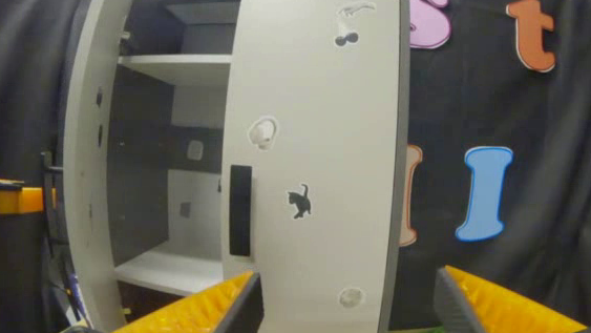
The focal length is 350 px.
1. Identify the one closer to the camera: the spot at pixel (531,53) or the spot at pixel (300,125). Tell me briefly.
The spot at pixel (300,125) is the nearer one.
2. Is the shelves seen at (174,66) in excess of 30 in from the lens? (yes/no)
No
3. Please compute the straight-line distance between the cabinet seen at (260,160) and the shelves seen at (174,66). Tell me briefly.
approx 10.0 in
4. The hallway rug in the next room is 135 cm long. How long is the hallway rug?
The hallway rug is 135 cm long.
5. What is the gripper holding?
The gripper isn't holding anything.
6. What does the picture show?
A partly open white cabinet with stickers on its door stands before a black cloth backdrop with colorful letters, with orange gripper fingers at the bottom edge.
